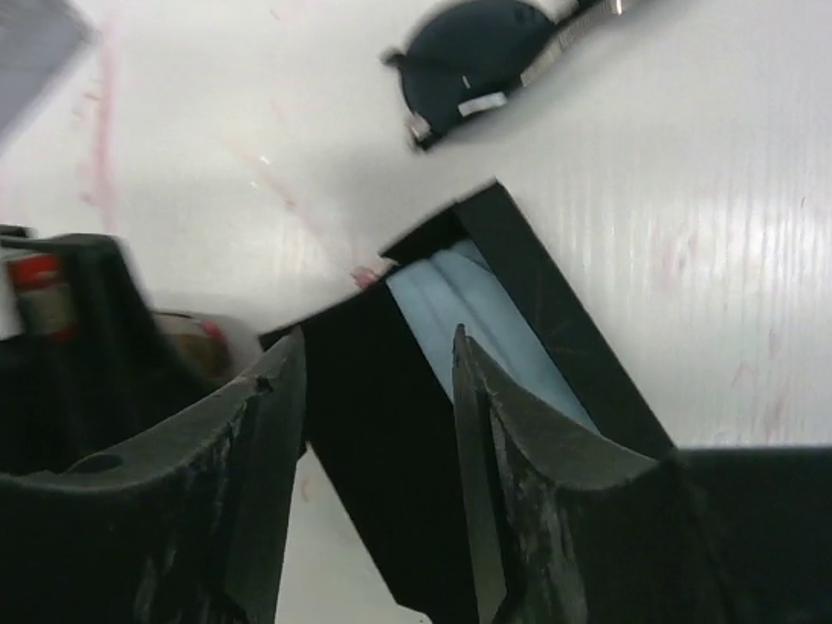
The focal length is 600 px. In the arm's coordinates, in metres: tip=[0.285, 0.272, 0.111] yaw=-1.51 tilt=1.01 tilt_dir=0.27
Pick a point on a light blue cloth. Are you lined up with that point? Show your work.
Light blue cloth: pixel (445, 292)
Going straight down, the gripper lands at: (450, 346)
Offset right in the image ≈ -0.001 m
Offset up in the image ≈ 0.020 m
Image right, in the arm's axes = (cos(yaw), sin(yaw)) = (cos(-1.51), sin(-1.51)) = (0.061, -0.998)
Image up, in the arm's axes = (-sin(yaw), cos(yaw)) = (0.998, 0.061)
Move = offset right · image right + offset up · image up = -0.001 · (0.061, -0.998) + 0.020 · (0.998, 0.061) = (0.020, 0.002) m
Target = tip + move = (0.285, 0.272) + (0.020, 0.002) = (0.305, 0.274) m
Length of the move = √(0.020² + 0.002²) = 0.02010 m
Lined up (within 0.02 m)? 0.02010 ≥ 0.02, so no
